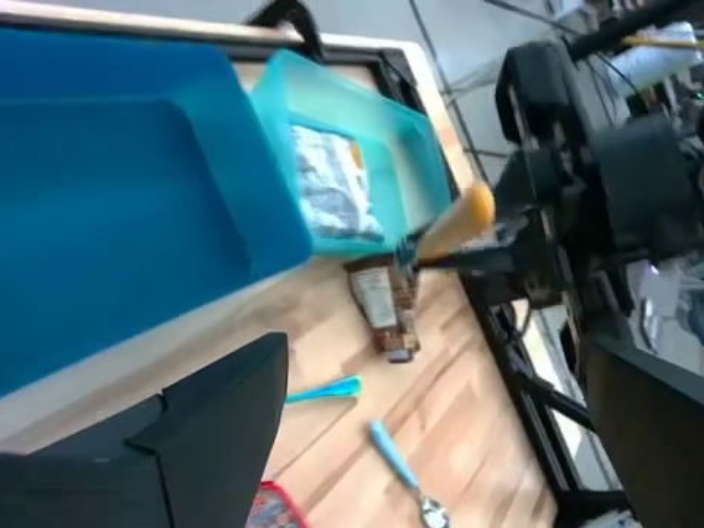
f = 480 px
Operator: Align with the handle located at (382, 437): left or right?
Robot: left
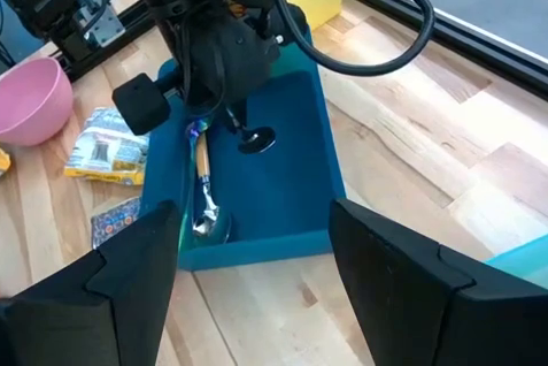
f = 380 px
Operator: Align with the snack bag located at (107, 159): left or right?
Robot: left
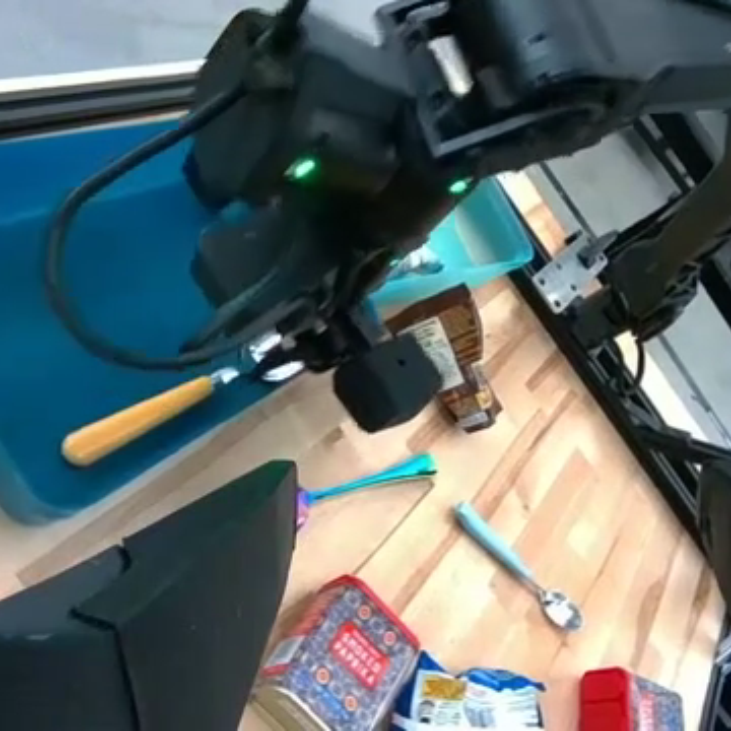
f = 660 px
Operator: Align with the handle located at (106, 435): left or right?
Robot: left
